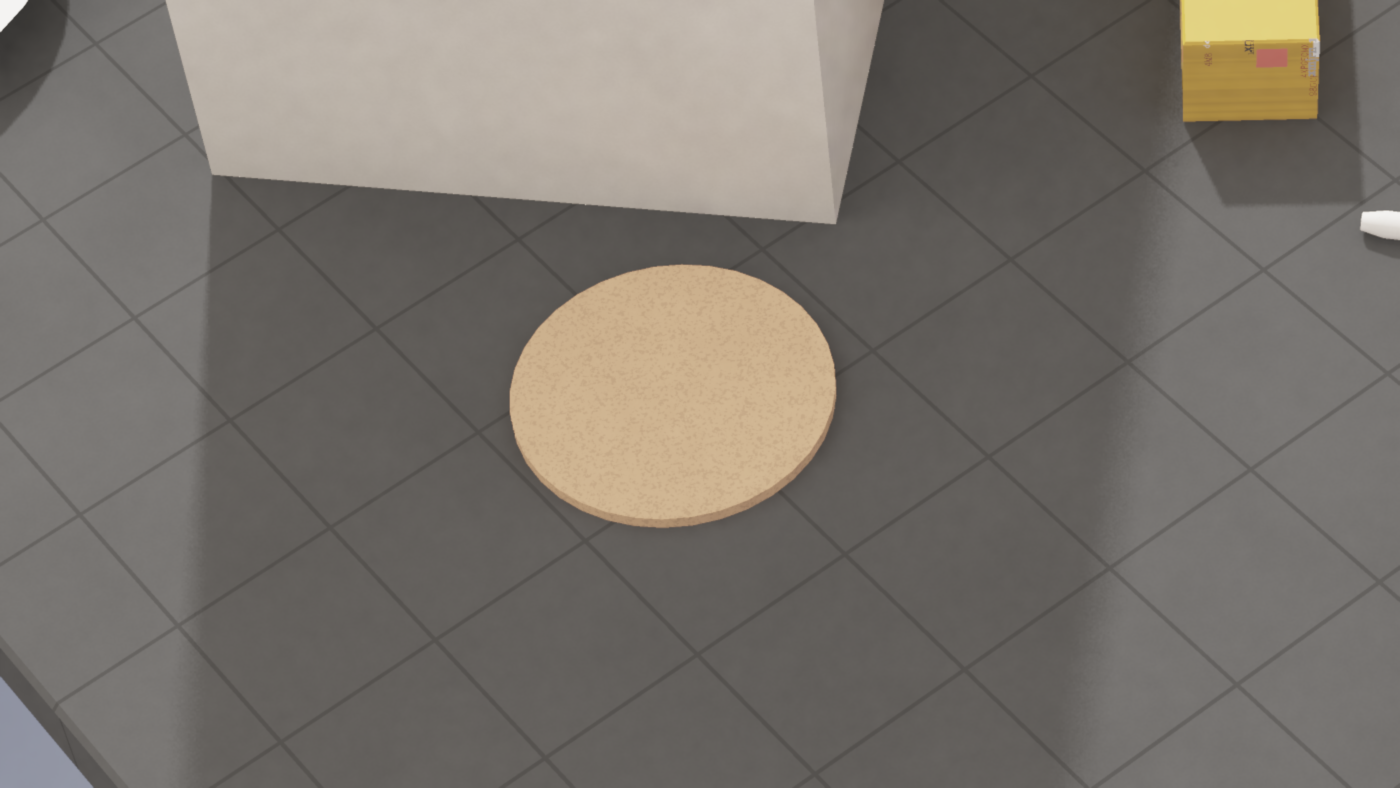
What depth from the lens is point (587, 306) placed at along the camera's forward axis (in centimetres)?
129.2

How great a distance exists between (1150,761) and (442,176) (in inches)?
12.02

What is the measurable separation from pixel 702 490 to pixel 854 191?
126 mm

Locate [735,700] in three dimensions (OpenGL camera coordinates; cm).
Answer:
(1.0, -8.6, -120.0)

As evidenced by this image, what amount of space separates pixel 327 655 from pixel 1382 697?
0.30 m

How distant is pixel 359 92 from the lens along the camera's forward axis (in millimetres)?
1302

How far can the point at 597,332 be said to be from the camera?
1285mm

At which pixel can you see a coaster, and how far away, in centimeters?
[673, 396], 126.7 centimeters

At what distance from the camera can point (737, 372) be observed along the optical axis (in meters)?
1.27

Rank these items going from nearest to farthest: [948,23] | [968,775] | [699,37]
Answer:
1. [968,775]
2. [699,37]
3. [948,23]

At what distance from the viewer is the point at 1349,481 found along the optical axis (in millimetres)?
1229

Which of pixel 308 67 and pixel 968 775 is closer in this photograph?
pixel 968 775

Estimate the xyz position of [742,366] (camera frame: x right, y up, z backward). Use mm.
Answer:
(13, 8, -1272)

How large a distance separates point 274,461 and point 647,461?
0.11 m

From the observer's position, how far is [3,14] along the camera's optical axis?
4.489 ft

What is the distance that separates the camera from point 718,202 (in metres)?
1.31

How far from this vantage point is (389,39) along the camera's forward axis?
1280 millimetres

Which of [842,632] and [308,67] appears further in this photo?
[308,67]
